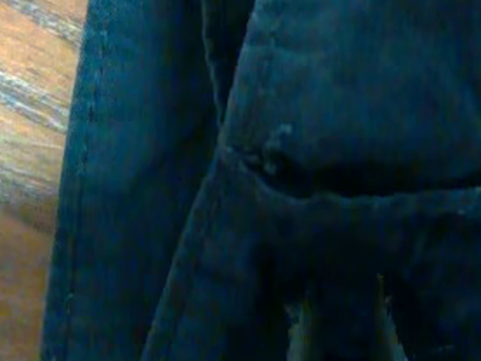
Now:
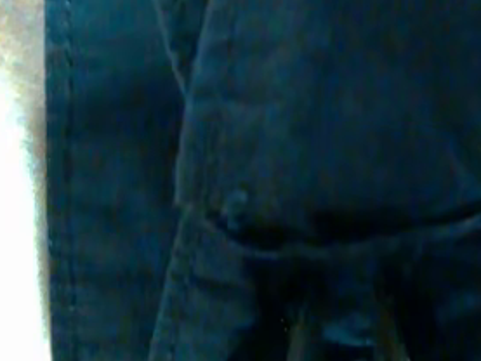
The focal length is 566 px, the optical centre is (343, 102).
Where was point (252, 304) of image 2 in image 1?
moved
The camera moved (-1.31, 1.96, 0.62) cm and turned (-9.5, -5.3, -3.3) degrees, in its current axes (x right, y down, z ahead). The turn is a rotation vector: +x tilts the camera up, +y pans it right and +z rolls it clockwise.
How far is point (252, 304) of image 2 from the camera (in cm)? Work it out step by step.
Same point in image 1: it moved, so can't triangulate
Depth ≈ 8.8 cm
